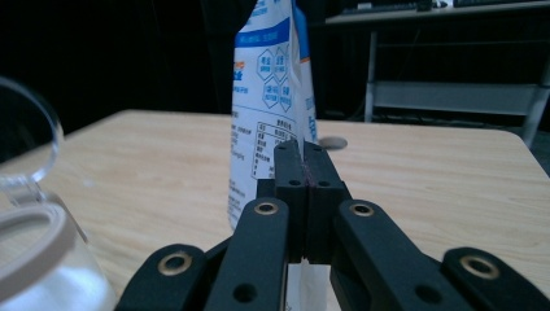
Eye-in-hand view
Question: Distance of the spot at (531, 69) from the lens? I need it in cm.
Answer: Approximately 121.9 cm.

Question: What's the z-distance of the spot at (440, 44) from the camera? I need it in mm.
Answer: Approximately 1333 mm.

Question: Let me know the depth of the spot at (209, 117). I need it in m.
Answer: Approximately 0.602 m.

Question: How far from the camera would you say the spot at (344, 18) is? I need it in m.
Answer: Approximately 1.043 m.

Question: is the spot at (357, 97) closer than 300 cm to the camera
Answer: Yep.

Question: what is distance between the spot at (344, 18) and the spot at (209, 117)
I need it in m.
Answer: Approximately 0.731 m.

